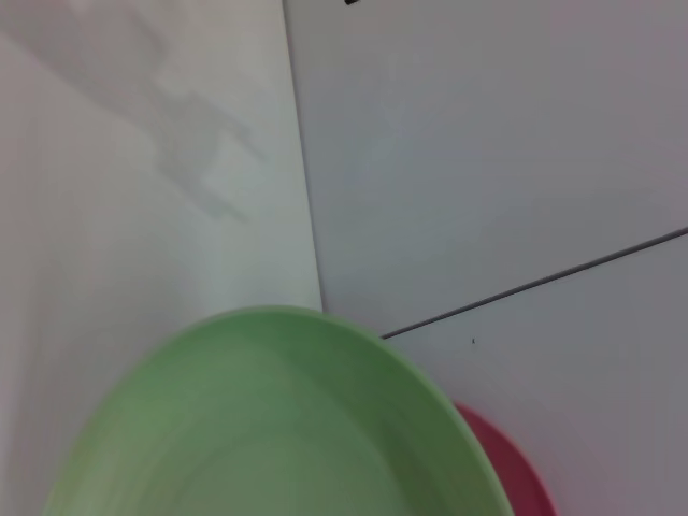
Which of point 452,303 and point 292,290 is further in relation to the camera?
point 292,290

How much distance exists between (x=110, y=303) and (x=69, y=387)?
60 mm

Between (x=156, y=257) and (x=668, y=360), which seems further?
(x=156, y=257)

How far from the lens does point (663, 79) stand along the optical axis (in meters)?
0.40

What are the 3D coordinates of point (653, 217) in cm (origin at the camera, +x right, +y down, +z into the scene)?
(17.9, -2.5, 39.0)

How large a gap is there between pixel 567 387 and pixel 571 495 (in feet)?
0.21

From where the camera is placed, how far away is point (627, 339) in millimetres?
388

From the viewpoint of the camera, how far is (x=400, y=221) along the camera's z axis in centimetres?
52.8

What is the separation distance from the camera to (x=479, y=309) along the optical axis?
46.1cm

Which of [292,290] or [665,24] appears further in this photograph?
[292,290]

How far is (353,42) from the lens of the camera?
60.7 centimetres

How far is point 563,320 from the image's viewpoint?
1.367ft

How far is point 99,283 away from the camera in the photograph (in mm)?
417

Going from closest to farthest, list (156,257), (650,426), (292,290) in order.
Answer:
(650,426)
(156,257)
(292,290)

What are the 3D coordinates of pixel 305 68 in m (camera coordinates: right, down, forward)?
(-0.045, -0.191, 0.651)

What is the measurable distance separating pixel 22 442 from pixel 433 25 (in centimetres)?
42.3

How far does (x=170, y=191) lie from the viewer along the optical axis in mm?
488

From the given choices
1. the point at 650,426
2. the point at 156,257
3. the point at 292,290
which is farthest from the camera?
the point at 292,290

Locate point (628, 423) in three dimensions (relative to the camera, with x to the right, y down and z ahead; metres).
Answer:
(0.160, 0.095, 0.380)

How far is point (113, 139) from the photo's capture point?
0.47 metres

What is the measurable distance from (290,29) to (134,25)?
20.0cm

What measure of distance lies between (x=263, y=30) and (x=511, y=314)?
390 mm

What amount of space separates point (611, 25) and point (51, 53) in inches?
14.78
